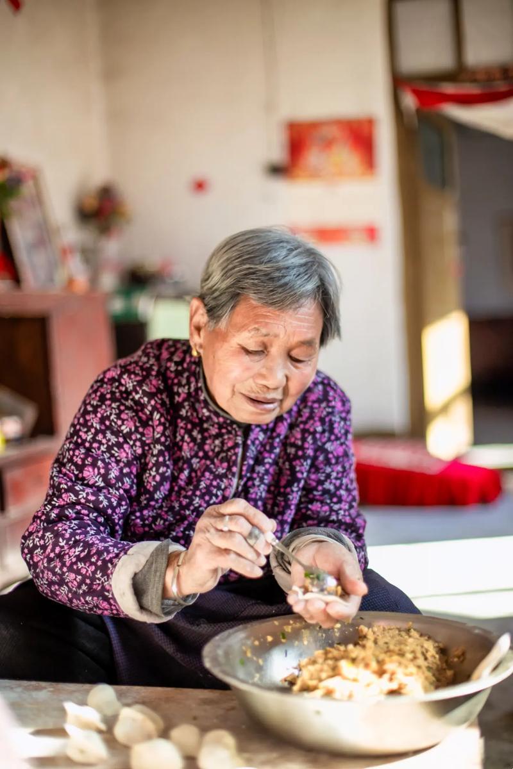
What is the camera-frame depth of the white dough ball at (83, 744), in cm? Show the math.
Opposite edges: (65, 748), (107, 748)
Physical size parallel to the image plane ≈ 5.3 cm
Apparent size = 107 - 65 = 42 px
Focal length ≈ 870 px
Distance from the camera = focal length · physical size / apparent size = 870 · 5.3 / 42 = 109.8 cm
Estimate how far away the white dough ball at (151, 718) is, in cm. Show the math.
Opposite edges: (134, 704), (161, 735)
Physical size parallel to the image plane ≈ 5.6 cm
Apparent size = √((161 - 134)² + (735 - 704)²) = 41 px
Distance from the camera = focal length · physical size / apparent size = 870 · 5.6 / 41 = 118.8 cm
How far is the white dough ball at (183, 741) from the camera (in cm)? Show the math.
Opposite edges: (186, 723), (186, 758)
Physical size parallel to the image plane ≈ 4.5 cm
Apparent size = 758 - 723 = 35 px
Distance from the camera = focal length · physical size / apparent size = 870 · 4.5 / 35 = 111.9 cm
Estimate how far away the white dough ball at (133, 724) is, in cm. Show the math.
Opposite edges: (112, 731), (158, 731)
Physical size parallel to the image plane ≈ 5.9 cm
Apparent size = 158 - 112 = 46 px
Distance from the camera = focal length · physical size / apparent size = 870 · 5.9 / 46 = 111.6 cm
